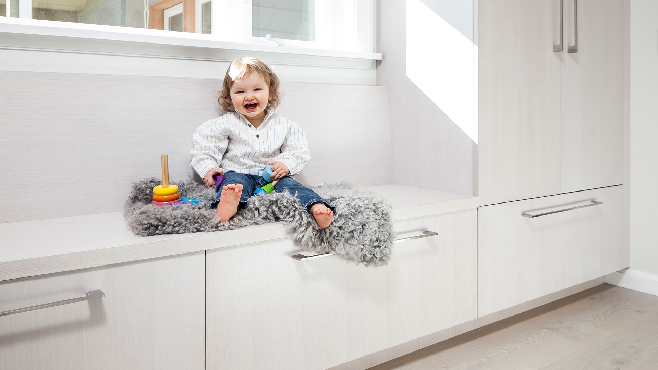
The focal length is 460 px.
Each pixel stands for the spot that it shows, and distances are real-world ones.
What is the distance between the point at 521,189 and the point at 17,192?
5.12 feet

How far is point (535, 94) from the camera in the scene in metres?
1.67

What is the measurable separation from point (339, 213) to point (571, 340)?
1.04 meters

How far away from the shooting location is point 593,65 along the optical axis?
6.18ft

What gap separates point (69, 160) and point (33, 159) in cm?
8

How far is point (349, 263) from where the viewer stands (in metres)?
1.23

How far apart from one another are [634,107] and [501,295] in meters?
1.14

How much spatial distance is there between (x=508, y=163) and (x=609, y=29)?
34.2 inches

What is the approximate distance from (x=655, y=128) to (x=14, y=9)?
2427 millimetres

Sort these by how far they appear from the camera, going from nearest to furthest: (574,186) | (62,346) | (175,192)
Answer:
(62,346) < (175,192) < (574,186)

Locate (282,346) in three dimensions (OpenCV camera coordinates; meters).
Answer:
(-0.11, 0.40, 1.14)

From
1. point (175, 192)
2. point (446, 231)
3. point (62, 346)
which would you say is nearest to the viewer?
point (62, 346)

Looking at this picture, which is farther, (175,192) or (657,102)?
(657,102)

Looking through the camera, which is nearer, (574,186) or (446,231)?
(446,231)

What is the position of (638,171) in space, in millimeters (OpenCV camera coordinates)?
(1388, -62, 2068)

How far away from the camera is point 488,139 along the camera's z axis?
1541 mm

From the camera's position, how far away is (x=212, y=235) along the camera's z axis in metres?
1.01

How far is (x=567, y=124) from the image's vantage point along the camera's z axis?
5.86 ft

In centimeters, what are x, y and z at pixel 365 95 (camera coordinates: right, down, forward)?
(14, -35, 180)

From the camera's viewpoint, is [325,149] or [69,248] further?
[325,149]

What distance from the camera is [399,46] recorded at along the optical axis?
1.79 m

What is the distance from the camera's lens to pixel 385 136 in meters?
1.84

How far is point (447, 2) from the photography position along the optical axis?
1.58 metres
